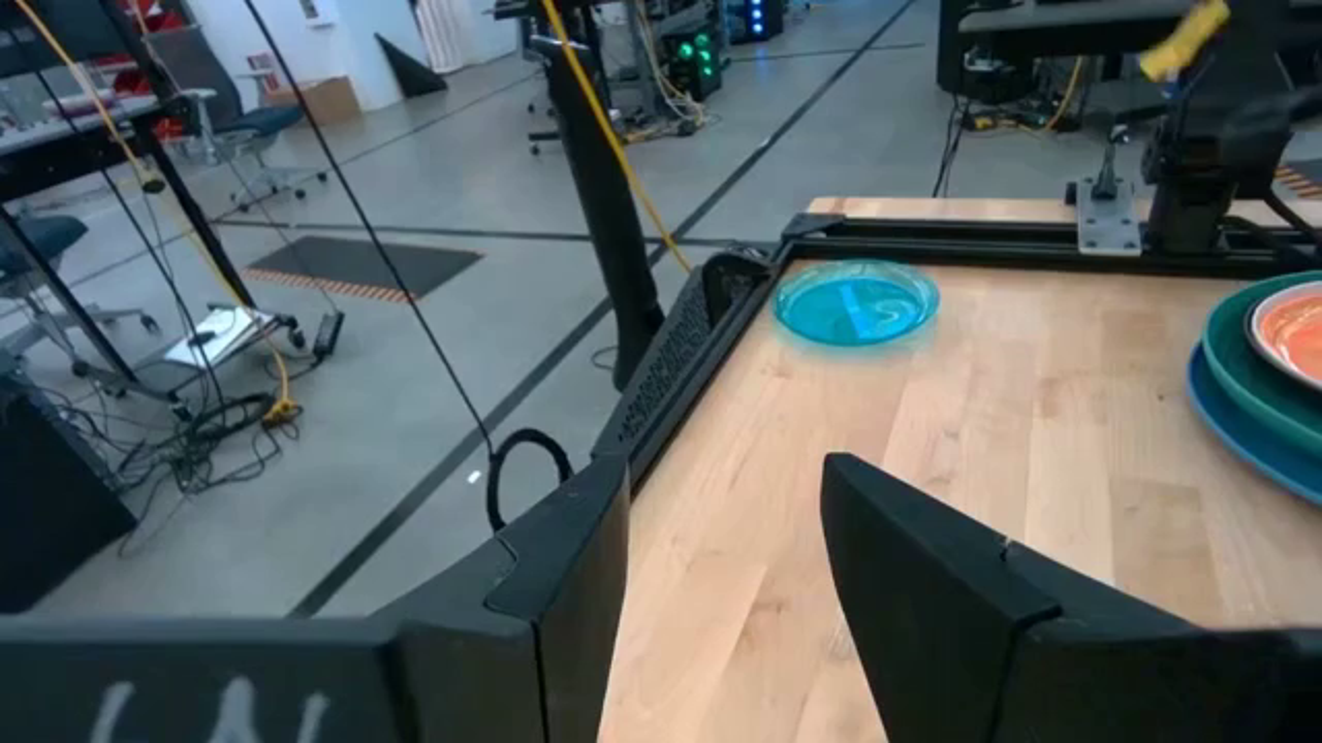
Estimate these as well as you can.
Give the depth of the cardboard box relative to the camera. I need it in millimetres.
I'd say 5976 millimetres.
